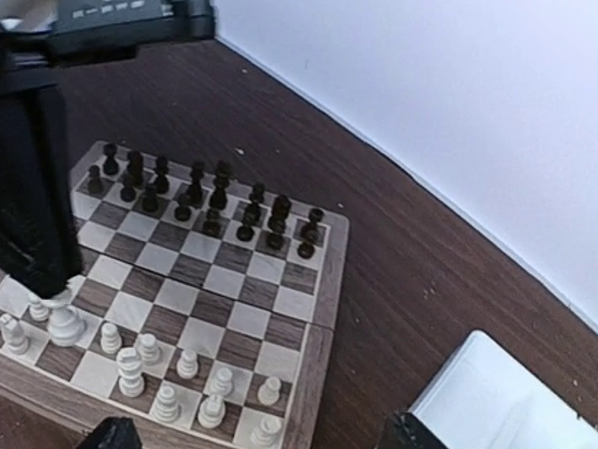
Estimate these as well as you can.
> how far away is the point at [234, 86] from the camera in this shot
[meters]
The depth is 0.665 meters.
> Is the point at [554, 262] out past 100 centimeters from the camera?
no
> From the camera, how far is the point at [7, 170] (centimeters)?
The depth is 13.6 centimeters.
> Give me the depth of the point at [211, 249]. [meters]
Roughly 0.410 meters.
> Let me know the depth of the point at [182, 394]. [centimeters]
Approximately 31.1 centimeters.
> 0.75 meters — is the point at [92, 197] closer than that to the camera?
yes
